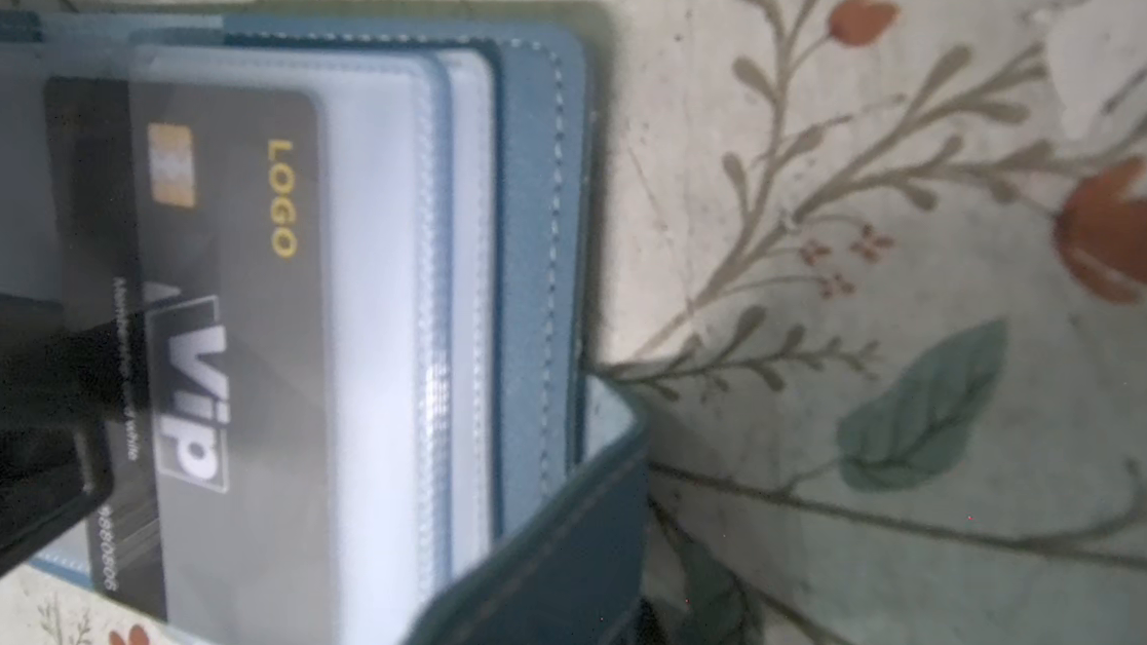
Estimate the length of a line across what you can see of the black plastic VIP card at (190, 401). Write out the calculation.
Actual size ≈ 8.5 cm
Edges: (181, 85), (197, 637)
Size in pixels = √((197 − 181)² + (637 − 85)²) = 552 px
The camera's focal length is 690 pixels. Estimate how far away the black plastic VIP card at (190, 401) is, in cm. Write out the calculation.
Depth = focal length × actual size ÷ size in pixels = 690 × 8.5 ÷ 552 = 10.6 cm
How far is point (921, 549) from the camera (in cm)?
7.9
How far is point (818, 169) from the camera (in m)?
0.078
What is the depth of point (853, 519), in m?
0.082
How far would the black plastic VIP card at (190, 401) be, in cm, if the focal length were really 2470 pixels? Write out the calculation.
Depth = focal length × actual size ÷ size in pixels = 2470 × 8.5 ÷ 552 = 38.0 cm
